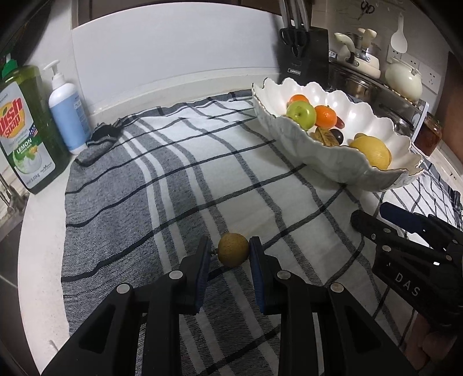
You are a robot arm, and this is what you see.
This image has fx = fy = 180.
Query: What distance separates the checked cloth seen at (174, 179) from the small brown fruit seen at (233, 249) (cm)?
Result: The distance is about 11.4 cm.
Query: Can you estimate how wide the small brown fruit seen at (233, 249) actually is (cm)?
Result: 2.4 cm, roughly.
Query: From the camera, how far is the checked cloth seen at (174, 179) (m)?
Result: Somewhere near 0.189 m.
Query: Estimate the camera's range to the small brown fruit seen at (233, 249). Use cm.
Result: Around 11.0 cm.
